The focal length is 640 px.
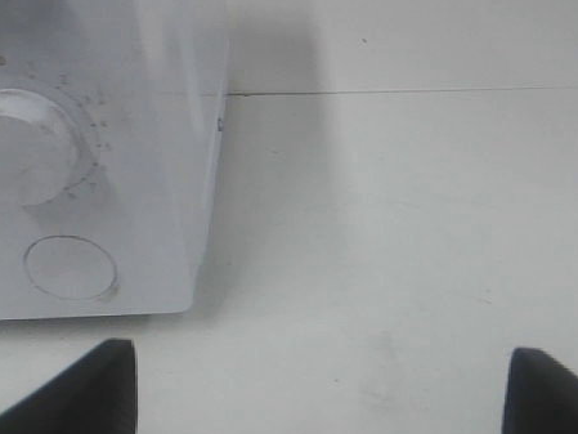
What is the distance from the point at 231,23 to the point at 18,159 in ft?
1.336

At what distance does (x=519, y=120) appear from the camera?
0.455 metres

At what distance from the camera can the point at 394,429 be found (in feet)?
0.831

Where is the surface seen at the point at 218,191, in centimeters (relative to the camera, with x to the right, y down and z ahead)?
(-4.2, -1.5, 39.0)

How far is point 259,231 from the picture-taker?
0.358m

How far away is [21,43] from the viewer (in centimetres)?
21.4

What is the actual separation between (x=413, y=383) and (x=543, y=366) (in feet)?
0.559

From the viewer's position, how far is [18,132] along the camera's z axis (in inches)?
8.46

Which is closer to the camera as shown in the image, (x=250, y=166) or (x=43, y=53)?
(x=43, y=53)

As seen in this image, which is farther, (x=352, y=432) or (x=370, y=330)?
(x=370, y=330)

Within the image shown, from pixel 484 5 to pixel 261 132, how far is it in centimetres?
32.9

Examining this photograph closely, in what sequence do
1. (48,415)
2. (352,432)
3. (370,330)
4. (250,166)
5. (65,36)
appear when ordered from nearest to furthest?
1. (48,415)
2. (65,36)
3. (352,432)
4. (370,330)
5. (250,166)

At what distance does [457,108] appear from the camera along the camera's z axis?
1.540 feet

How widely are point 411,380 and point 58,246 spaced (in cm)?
15.5

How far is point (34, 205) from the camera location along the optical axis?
9.89 inches

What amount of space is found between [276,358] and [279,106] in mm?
237

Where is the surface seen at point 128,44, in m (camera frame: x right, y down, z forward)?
(-0.052, -0.056, 0.216)

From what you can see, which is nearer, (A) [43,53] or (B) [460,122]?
(A) [43,53]

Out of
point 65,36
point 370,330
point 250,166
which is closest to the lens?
point 65,36

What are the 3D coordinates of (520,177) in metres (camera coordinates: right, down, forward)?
(0.145, -0.025, 0.397)

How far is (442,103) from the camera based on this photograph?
1.565ft

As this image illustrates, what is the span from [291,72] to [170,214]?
0.945ft

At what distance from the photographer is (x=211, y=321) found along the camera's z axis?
30.4 centimetres
